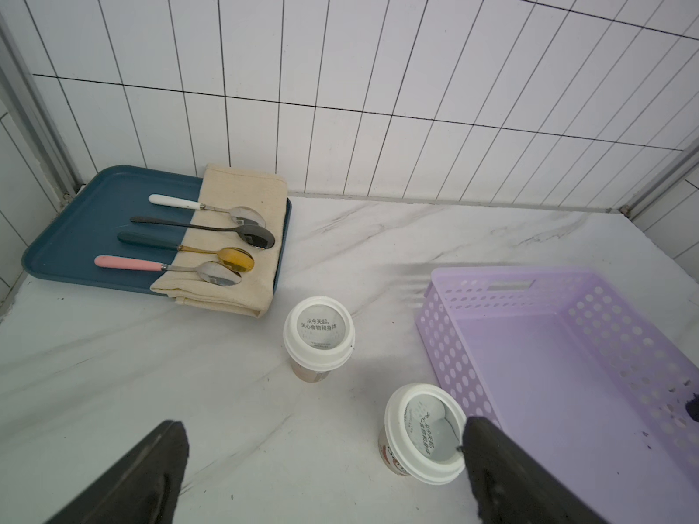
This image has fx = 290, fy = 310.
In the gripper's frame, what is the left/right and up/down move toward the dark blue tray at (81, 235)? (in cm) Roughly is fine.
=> left: 32 centimetres, down: 6 centimetres
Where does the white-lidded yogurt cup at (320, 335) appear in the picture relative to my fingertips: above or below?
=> above
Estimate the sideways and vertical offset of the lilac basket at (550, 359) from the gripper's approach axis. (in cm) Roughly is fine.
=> right: 32 centimetres, down: 20 centimetres
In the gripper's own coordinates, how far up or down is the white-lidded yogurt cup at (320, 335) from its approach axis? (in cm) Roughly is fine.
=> down: 10 centimetres
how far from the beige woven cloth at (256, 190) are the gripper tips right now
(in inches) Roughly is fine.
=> about 17 inches
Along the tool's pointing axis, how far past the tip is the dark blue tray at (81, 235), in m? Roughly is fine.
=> about 0.31 metres
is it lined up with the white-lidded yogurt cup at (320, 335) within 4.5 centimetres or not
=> no
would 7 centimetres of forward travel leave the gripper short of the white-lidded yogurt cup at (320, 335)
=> yes
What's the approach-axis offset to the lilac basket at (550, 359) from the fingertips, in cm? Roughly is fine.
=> about 24 centimetres
